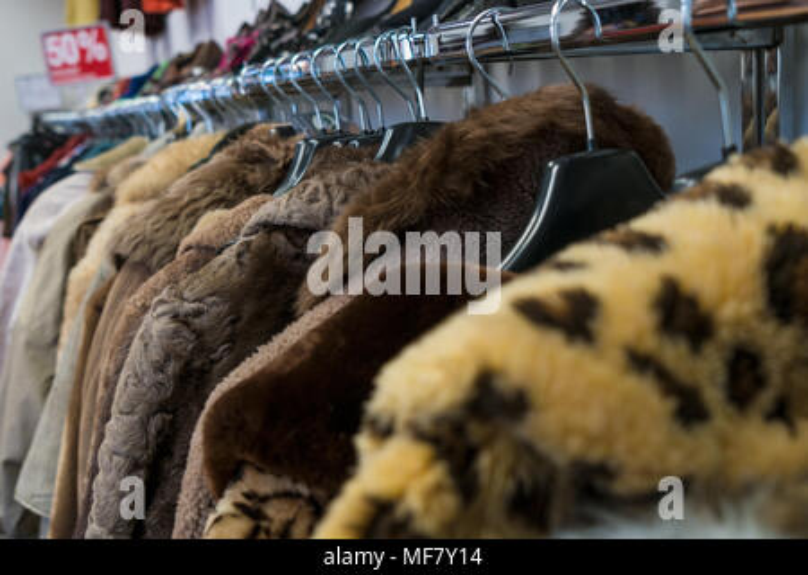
(1) Actual length of the hanger hook at (408, 70), please. In meters, please. Tell me briefly.
Solution: The overall length of the hanger hook at (408, 70) works out to 0.14 meters.
